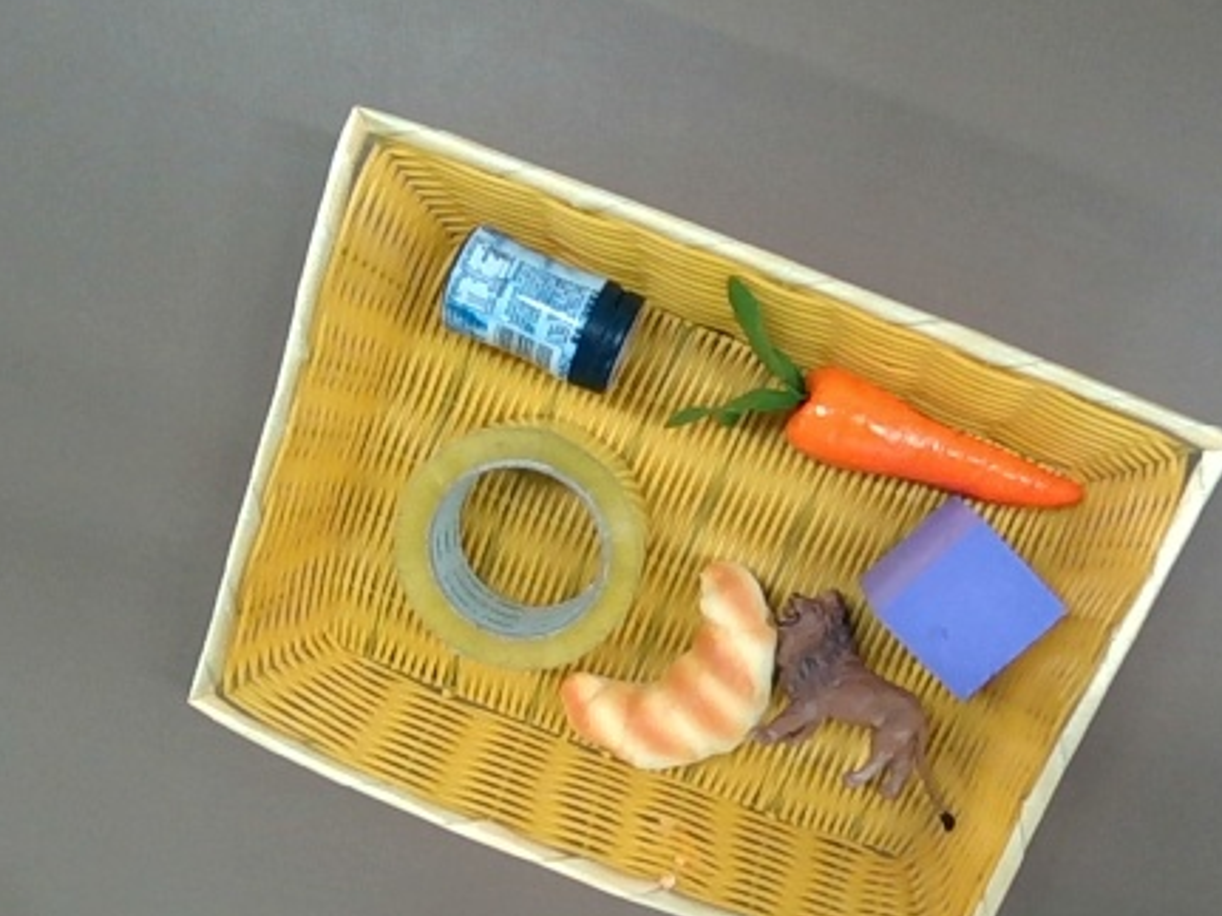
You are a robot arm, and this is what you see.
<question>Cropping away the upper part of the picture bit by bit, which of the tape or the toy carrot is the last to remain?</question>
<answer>the tape</answer>
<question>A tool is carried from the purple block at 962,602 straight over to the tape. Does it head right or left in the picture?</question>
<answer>left</answer>
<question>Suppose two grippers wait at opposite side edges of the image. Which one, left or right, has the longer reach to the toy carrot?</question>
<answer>left</answer>
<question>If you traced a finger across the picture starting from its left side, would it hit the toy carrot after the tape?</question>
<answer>yes</answer>
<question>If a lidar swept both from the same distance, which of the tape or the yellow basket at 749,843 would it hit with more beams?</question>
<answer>the yellow basket</answer>
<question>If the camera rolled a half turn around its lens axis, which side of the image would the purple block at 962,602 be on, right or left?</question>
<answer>left</answer>
